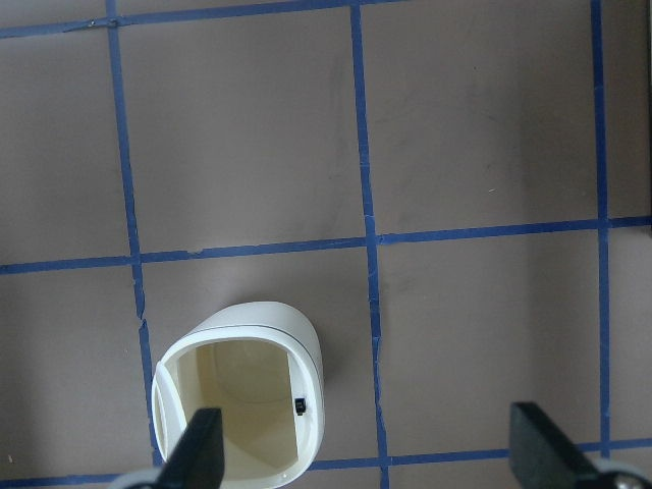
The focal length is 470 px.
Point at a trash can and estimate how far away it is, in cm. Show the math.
Pixel: (246, 335)
Endpoints: (153, 395), (323, 395)
Size in the image = 323 - 153 = 170 px
Real size ≈ 13.0 cm
Distance from the camera = focal length · real size / size in the image = 470 · 13.0 / 170 = 35.9 cm
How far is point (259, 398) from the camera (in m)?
0.491
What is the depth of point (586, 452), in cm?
50.2
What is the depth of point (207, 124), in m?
0.469
